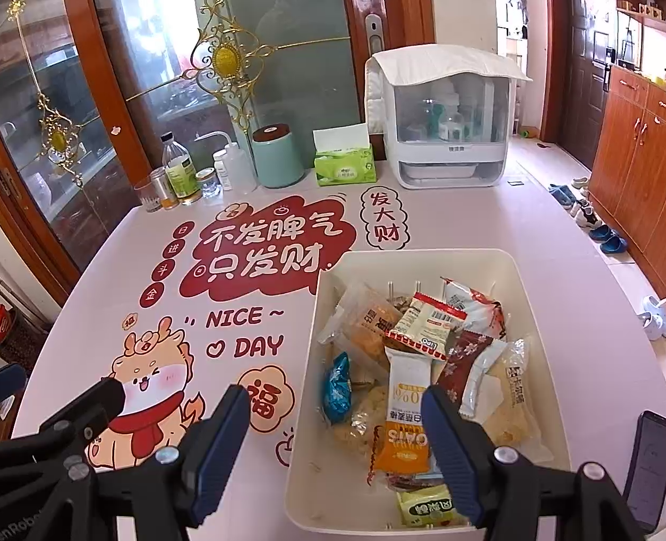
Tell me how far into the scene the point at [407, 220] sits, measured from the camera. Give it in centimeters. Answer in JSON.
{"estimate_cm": 58.6}
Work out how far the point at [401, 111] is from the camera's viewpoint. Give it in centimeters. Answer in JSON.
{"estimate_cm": 54.6}
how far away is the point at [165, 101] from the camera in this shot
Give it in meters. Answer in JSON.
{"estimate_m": 0.687}
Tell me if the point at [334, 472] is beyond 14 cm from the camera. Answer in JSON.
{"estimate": true}
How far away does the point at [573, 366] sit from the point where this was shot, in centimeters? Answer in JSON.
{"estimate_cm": 32.7}
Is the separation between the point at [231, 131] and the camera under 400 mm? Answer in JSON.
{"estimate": false}
